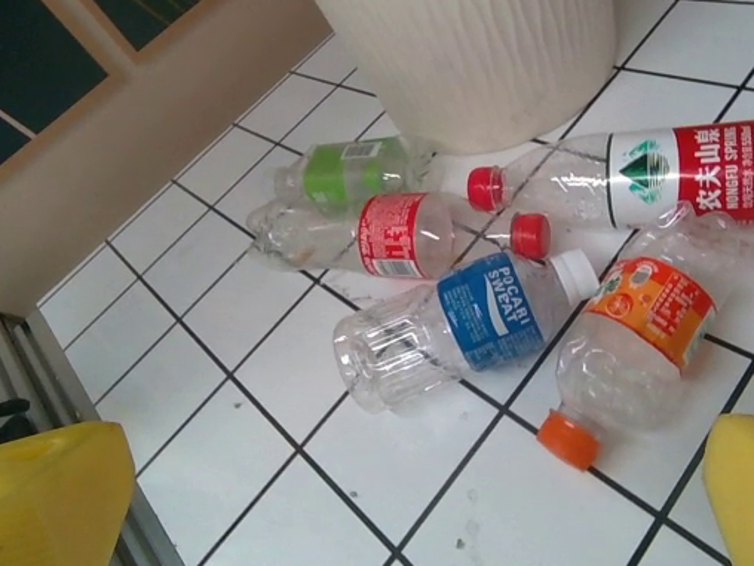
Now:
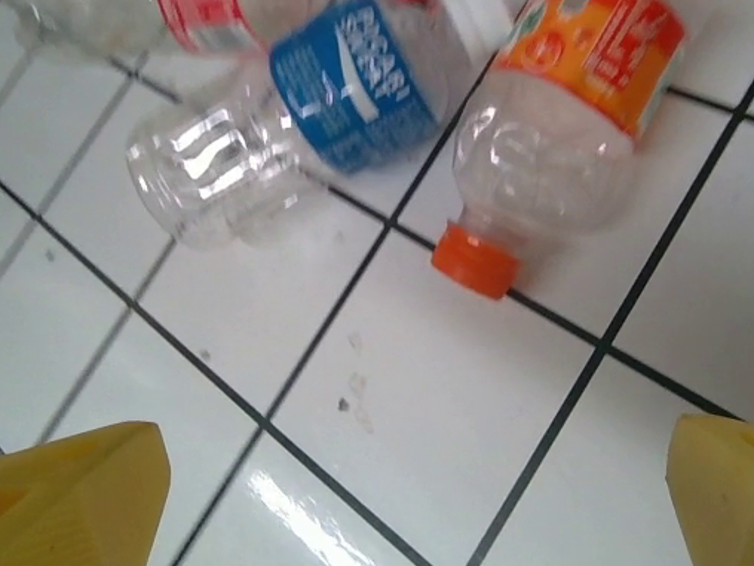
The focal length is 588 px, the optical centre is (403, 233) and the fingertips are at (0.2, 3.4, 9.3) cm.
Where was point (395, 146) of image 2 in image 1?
[514, 354]
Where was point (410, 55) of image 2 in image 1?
[531, 296]
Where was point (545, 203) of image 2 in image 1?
[619, 405]
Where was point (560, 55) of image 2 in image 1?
[630, 309]
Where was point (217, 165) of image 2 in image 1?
[394, 353]
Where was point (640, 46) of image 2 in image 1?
[682, 308]
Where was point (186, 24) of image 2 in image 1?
[373, 257]
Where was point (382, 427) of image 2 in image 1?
[490, 564]
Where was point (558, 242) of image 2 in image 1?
[627, 435]
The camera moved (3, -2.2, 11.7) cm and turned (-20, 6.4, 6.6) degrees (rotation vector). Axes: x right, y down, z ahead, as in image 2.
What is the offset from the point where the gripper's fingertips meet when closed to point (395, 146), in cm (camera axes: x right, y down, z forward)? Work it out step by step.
Match in image 1: (514, 354)
Lens distortion: small
With the camera's turn undone = (514, 354) rotated by (20, -6.4, -6.6) degrees = (447, 137)
Shift in x = 447 - 395 = 52 px
Pixels from centre = 447 - 403 = 44 px
Depth = (focal length · move right - pixels from centre · move ahead) / shift = (588 · 3 - 44 · 11.7) / 52 = (1764 - 514.8) / 52 = 1249.2 / 52 = 24.0 cm
Right of the camera = (x - centre x) · depth / focal length = (395 - 403) · 24.0 / 588 = -0.3 cm
Down from the camera = (y - centre y) · depth / focal length = (146 - 233) · 24.0 / 588 = -3.6 cm
From the fingertips = (right, down, depth) - fingertips = (-0.3, -3.6, 24.0) - (0.2, 3.4, 9.3) = (-0.5, -7.0, 14.7) cm
Between the fingers? no
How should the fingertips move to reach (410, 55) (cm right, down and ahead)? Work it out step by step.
Match in image 1: (531, 296)
Lens distortion: small
With the camera's turn undone = (531, 296) rotated by (20, -6.4, -6.6) degrees = (460, 77)
Shift in x = 460 - 410 = 50 px
Pixels from centre = 460 - 403 = 57 px
Depth = (focal length · move right - pixels from centre · move ahead) / shift = (588 · 3 - 57 · 11.7) / 50 = (1764 - 666.9) / 50 = 1097.1 / 50 = 21.9 cm
Right of the camera = (x - centre x) · depth / focal length = (410 - 403) · 21.9 / 588 = 0.3 cm
Down from the camera = (y - centre y) · depth / focal length = (55 - 233) · 21.9 / 588 = -6.6 cm
From the fingertips = (right, down, depth) - fingertips = (0.3, -6.6, 21.9) - (0.2, 3.4, 9.3) = (0.1, -10.0, 12.6) cm
Between the fingers? no
